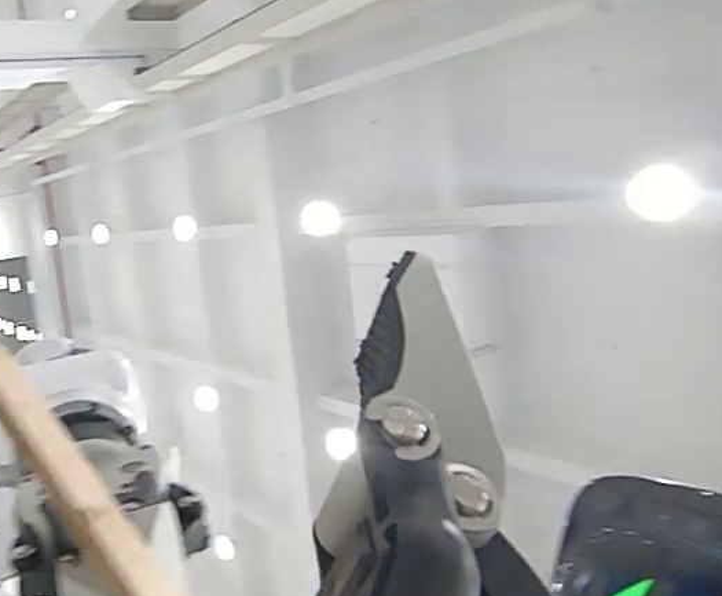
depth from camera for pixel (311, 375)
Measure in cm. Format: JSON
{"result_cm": 563.5}

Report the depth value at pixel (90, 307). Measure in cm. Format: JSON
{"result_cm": 759.6}

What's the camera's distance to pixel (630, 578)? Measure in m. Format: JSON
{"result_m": 0.580}

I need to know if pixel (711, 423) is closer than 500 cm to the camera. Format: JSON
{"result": true}

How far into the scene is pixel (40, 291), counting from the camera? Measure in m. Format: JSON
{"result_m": 7.194}

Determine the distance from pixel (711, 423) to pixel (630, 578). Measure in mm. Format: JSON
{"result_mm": 3524}

